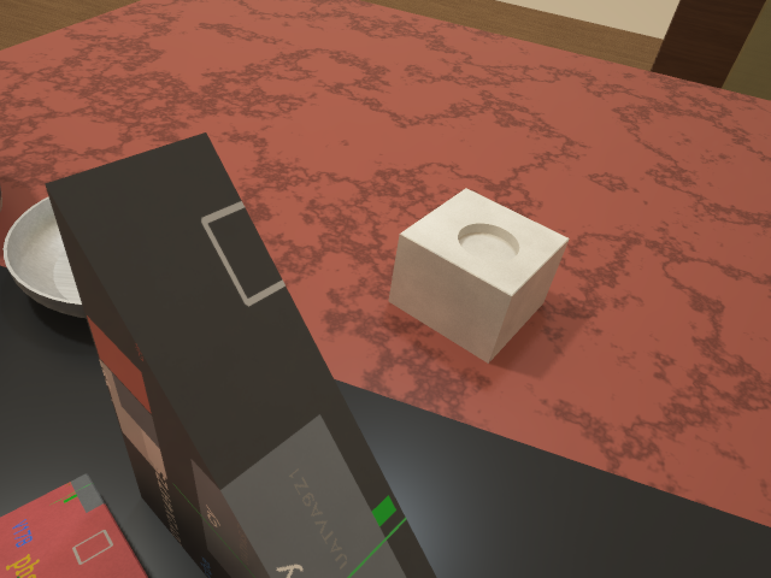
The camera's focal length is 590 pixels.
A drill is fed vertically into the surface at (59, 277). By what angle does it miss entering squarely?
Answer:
2 degrees
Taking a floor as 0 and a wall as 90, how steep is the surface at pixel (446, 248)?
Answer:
0 degrees
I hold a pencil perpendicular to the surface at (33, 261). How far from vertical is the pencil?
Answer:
39 degrees
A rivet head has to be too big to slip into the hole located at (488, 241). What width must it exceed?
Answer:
3.2cm
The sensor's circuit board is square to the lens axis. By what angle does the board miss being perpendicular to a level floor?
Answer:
41 degrees
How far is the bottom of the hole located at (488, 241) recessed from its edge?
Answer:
0.6cm
